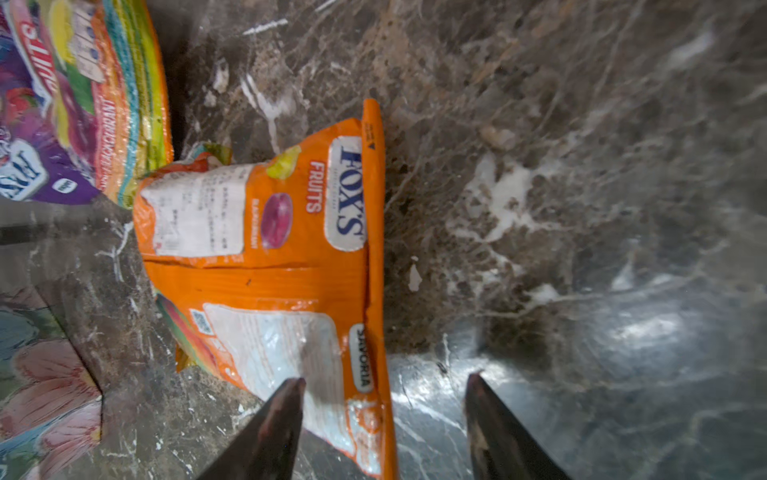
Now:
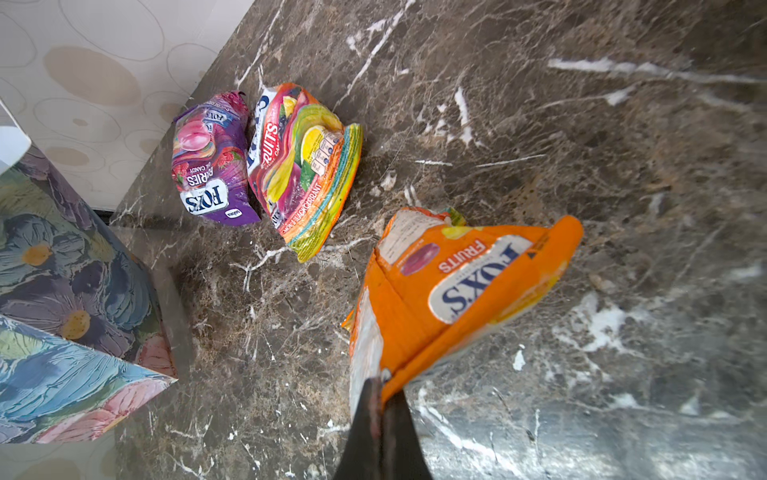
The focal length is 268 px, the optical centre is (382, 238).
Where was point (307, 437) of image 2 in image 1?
[224, 428]
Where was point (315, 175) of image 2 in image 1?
[93, 84]
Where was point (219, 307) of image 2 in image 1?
[102, 309]
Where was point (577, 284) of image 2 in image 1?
[466, 148]
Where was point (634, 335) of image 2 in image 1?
[546, 199]
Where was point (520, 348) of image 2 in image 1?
[413, 261]
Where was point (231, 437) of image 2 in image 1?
[159, 446]
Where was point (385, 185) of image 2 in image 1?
[218, 85]
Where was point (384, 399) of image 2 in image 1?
on the gripper
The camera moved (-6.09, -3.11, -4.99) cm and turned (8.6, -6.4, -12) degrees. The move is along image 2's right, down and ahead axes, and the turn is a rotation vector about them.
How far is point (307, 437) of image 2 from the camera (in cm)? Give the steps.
In image 1: (224, 428)
Lens distortion: small, but non-square pixels can throw off triangulation
Depth by eye ≈ 25.6 cm
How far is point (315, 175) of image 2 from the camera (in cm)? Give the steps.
In image 1: (93, 84)
Lens distortion: small, but non-square pixels can throw off triangulation
Depth by eye ≈ 21.0 cm
